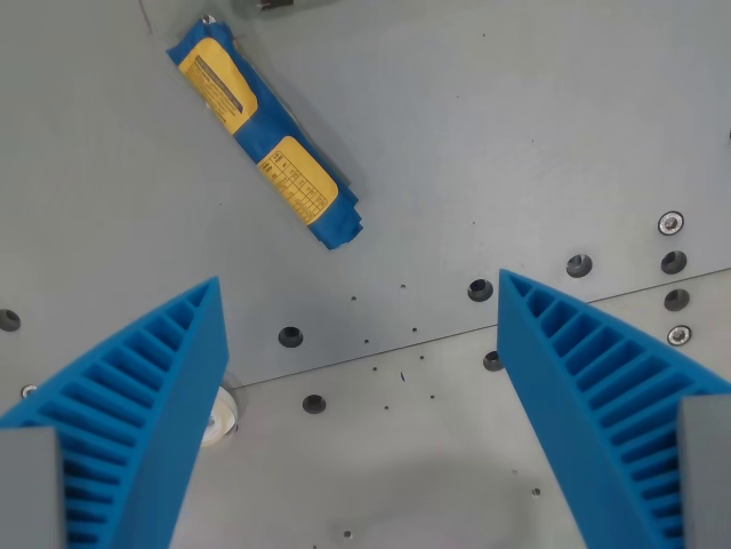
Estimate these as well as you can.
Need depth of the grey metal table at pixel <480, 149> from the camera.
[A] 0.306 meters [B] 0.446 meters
[B] 0.446 meters
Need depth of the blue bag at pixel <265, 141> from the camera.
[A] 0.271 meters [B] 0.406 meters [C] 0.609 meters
[B] 0.406 meters
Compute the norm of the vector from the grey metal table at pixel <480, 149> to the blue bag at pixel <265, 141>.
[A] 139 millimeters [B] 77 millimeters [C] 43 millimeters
[A] 139 millimeters
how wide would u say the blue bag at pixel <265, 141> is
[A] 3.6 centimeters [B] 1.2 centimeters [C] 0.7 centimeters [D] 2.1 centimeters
[A] 3.6 centimeters
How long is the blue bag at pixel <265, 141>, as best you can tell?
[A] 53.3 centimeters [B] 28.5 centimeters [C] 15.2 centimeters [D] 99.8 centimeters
[C] 15.2 centimeters
